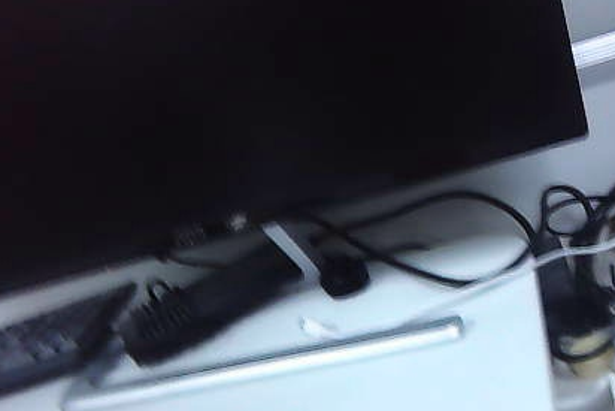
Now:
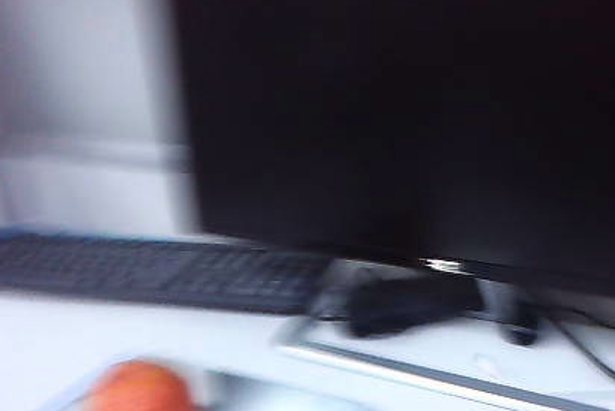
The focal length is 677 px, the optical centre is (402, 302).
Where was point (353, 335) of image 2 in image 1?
[156, 359]
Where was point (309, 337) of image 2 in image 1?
[106, 381]
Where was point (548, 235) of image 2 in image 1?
[311, 146]
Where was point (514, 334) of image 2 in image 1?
[339, 286]
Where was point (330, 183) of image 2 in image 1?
[48, 186]
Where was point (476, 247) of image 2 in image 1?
[243, 194]
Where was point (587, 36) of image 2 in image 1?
out of view
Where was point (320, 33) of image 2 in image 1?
out of view
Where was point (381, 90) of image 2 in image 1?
[49, 47]
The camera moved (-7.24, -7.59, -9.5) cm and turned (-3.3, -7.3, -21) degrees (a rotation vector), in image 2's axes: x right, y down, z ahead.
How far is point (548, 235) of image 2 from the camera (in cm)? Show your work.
In image 1: (311, 146)
Lens distortion: small
Corrected for the turn = (311, 146) rotated by (3.3, 7.3, 21) degrees = (465, 99)
Disparity in y = 99 − 235 = -136 px
Pixels from centre = 99 − 302 = -203 px
Depth = (focal length × move down − pixels from centre × move ahead) / disparity = (677 × (-7.59) − (-203) × (-9.5)) / (-136) = (-5138.43 − 1928.5) / (-136) = -7066.93 / (-136) = 52.0 cm
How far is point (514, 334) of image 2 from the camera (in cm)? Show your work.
In image 1: (339, 286)
Lens distortion: small
Corrected for the turn = (339, 286) rotated by (3.3, 7.3, 21) degrees = (440, 242)
Disparity in y = 242 − 334 = -92 px
Pixels from centre = 242 − 302 = -60 px
Depth = (focal length × move down − pixels from centre × move ahead) / disparity = (677 × (-7.59) − (-60) × (-9.5)) / (-92) = (-5138.43 − 570) / (-92) = -5708.43 / (-92) = 62.0 cm
